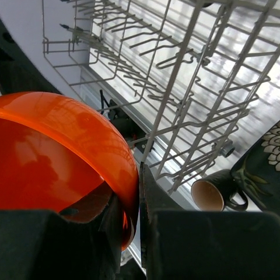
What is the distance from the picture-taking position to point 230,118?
1.350 ft

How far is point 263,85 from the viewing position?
0.354 m

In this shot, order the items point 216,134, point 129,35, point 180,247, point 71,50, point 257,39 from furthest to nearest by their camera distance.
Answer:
point 71,50 > point 129,35 > point 216,134 > point 257,39 > point 180,247

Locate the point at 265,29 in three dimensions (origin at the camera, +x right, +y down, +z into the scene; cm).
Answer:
(17.8, -15.7, 32.0)

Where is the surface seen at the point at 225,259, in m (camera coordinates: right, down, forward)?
(0.011, 0.016, 0.030)

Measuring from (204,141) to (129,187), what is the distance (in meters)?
0.384

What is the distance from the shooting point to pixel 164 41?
1.530 feet

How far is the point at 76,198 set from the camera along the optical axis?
0.167 metres

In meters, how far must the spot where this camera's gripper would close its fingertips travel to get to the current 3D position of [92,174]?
0.032

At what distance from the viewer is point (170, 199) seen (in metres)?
0.085

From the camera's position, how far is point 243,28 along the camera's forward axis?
1.121 ft

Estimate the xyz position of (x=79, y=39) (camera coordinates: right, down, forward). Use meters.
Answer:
(-0.164, -0.273, 0.619)

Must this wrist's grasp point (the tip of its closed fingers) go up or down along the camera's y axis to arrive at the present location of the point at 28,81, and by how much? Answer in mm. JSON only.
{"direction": "up", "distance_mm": 62}

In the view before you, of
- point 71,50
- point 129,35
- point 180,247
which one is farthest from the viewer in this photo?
point 71,50

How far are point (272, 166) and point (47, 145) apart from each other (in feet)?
1.159

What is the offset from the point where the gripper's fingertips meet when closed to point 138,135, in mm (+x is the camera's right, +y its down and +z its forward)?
(1, -30, 484)

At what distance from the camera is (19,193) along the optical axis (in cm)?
15.8

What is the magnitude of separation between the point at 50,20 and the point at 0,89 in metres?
0.450

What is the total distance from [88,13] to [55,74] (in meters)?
0.258

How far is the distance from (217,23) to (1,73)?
327mm

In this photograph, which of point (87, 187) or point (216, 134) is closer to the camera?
point (87, 187)

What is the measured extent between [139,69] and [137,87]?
0.047 metres

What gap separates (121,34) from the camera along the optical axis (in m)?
0.571

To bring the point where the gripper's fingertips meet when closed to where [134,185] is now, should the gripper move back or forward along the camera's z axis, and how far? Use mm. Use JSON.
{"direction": "back", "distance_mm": 47}

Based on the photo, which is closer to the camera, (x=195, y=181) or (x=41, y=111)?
(x=41, y=111)

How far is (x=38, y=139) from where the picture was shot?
0.156 metres
